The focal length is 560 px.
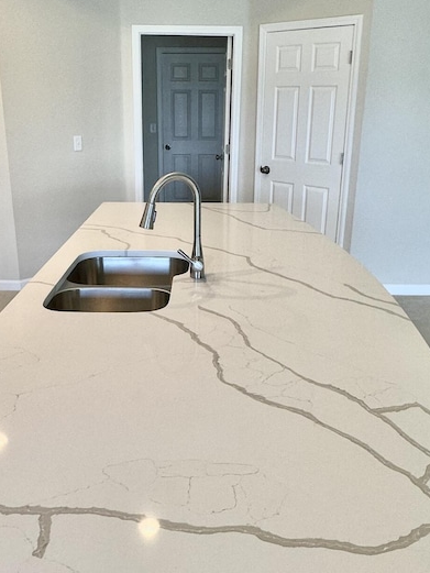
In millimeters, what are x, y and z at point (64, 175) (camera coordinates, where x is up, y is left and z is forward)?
(888, 1205, 4440)

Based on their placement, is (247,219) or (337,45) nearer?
(247,219)

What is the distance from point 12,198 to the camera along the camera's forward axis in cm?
413

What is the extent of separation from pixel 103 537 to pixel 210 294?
3.25ft

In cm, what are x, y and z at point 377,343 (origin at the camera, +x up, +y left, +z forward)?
(-14, -41, 141)

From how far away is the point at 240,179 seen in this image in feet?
16.1

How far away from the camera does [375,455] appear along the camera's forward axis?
37.9 inches

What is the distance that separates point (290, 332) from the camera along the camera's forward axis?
1.45m

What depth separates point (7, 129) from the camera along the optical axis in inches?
157

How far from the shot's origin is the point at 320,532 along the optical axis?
793 mm

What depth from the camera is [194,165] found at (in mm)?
6217

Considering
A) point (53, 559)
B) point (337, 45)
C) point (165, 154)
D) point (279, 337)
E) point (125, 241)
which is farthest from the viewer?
point (165, 154)

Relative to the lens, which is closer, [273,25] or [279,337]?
[279,337]

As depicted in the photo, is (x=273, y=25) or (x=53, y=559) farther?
(x=273, y=25)

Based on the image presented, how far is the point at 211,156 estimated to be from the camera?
6177 millimetres

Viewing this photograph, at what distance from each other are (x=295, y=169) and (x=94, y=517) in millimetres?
4008

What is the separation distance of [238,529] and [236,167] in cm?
434

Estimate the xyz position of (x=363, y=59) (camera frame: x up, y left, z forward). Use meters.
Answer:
(1.58, -1.04, 3.91)

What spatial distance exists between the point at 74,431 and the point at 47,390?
0.17 meters

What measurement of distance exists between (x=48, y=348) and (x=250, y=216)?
168cm

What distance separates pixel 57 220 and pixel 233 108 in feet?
5.83

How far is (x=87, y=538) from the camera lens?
0.77m

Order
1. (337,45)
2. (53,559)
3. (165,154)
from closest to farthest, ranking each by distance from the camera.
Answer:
(53,559) < (337,45) < (165,154)
